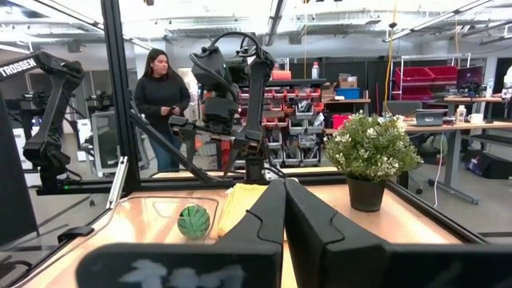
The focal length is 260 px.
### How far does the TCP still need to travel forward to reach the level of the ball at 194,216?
303mm or so.

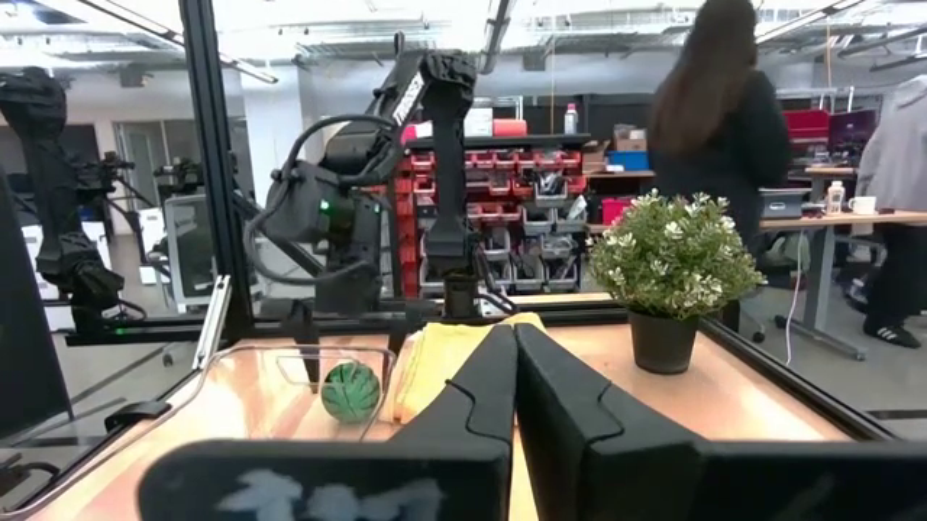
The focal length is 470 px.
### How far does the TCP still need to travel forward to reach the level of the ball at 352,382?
310mm or so.

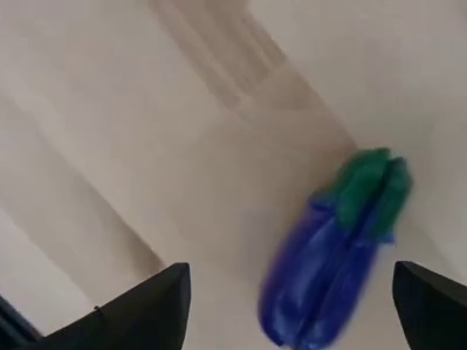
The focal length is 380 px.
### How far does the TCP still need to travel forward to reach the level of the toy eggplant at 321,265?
10mm or so.

